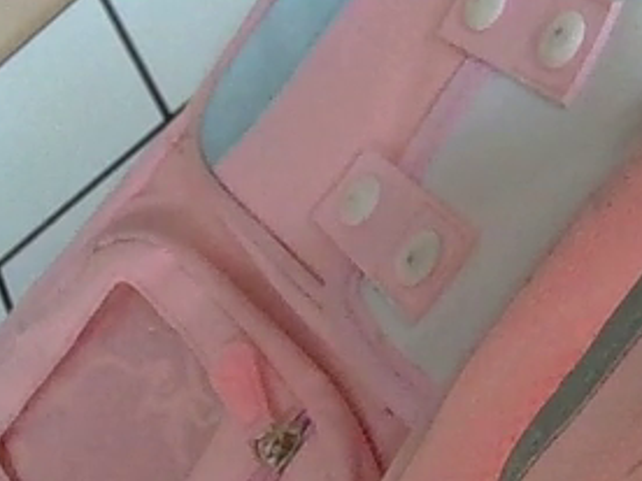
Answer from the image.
Which is nearer to us in this shot, the point at 526,126 or the point at 52,168?
The point at 526,126
How far is the point at 52,168 located from the point at 229,261?
0.178 m
Say how far the point at 347,424 is from the point at 217,442.
0.040 m
Is it the case that the point at 536,119 is closer to the camera than the point at 284,324? Write 1 for yes and 0 for no.
1
